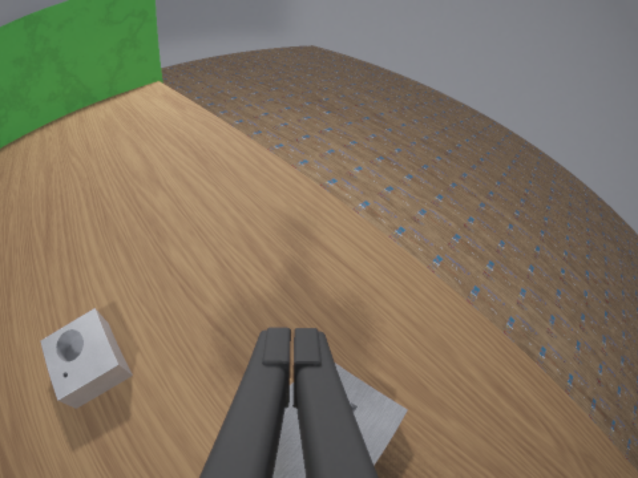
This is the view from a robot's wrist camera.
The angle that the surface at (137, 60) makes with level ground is 90°.
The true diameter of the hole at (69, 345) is 3cm.
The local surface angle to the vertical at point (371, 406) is 90°.
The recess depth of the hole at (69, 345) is 2cm.
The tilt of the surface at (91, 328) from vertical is 90°.
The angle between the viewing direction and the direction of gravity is 43°.
